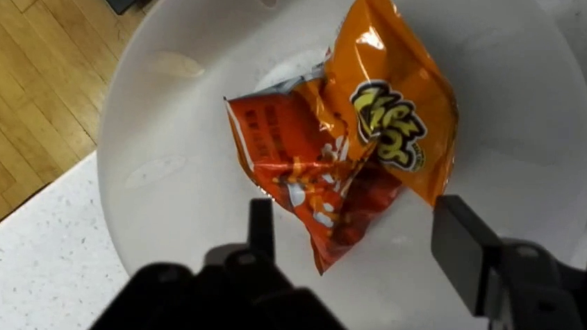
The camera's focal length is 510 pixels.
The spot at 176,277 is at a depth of 11 cm.
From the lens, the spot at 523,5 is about 18 cm away.
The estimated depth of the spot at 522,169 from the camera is 23 cm.
